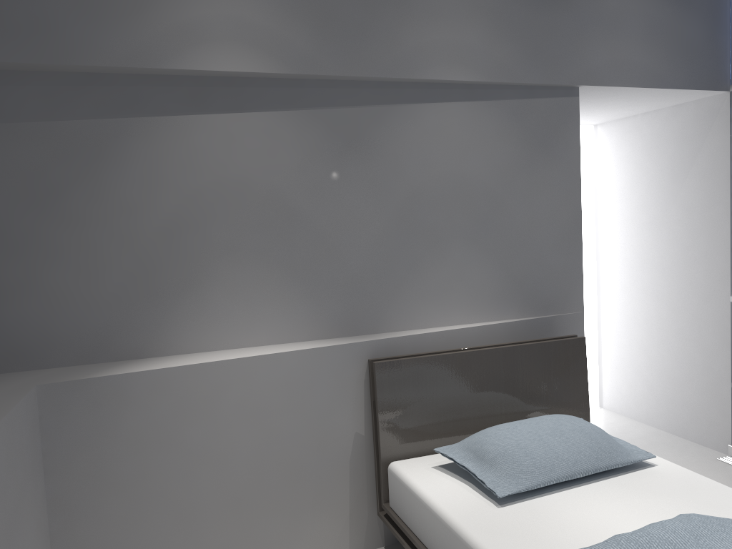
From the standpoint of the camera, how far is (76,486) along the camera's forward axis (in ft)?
7.18

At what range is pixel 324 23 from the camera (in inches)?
101

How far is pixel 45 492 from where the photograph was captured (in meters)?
2.15

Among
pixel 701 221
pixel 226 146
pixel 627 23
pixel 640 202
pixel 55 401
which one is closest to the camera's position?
pixel 55 401

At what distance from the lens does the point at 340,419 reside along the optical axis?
2610 mm

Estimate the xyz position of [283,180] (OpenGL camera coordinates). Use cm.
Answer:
(-34, 39, -263)

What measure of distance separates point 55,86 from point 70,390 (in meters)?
1.11

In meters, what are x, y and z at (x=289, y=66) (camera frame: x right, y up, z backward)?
(-0.31, 0.83, -2.54)

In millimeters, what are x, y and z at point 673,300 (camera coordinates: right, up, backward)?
(1867, -158, -3845)

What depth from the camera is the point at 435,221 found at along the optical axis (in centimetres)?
287

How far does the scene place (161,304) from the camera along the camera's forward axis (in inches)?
98.5

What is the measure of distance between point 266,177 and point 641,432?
2.91 m

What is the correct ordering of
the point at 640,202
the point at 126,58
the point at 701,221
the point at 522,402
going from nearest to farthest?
1. the point at 126,58
2. the point at 522,402
3. the point at 701,221
4. the point at 640,202

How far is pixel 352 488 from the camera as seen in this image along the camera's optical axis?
104 inches

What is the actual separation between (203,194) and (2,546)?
1.38 meters

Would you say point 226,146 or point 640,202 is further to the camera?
point 640,202

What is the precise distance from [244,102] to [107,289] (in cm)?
91

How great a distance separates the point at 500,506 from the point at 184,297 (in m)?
1.42

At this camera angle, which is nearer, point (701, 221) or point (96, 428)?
point (96, 428)

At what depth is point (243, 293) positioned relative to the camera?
260 cm

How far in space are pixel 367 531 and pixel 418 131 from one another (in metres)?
1.75

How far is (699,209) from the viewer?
3.62 metres
